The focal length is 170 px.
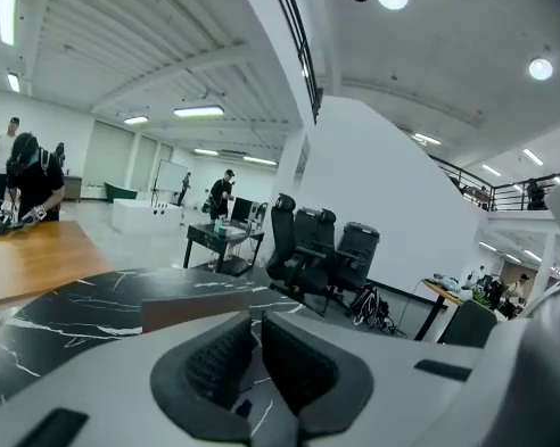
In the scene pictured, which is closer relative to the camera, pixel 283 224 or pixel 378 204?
pixel 283 224

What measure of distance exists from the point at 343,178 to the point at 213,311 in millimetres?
3662

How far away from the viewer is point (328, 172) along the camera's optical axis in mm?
3500

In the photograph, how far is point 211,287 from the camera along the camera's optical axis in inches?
19.04

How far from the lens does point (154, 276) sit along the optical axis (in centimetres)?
42.4

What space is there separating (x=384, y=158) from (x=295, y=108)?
2182 mm

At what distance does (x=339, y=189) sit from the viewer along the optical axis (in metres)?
3.46

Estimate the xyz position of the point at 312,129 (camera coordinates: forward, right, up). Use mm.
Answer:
(3299, 692, 1932)

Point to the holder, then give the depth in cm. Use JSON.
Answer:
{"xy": [195, 309], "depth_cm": 19.0}

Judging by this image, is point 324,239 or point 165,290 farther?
point 324,239

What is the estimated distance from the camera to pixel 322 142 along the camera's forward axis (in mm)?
3516

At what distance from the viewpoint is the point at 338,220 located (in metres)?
3.48

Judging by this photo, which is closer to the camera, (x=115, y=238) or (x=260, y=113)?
(x=115, y=238)

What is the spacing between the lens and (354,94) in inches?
228.41

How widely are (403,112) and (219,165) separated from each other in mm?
7610

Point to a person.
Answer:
[36,182]

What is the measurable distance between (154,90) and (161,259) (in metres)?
3.17

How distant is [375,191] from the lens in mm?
3289

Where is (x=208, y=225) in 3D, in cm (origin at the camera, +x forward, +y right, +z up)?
(188.9, -82.3, -2.4)
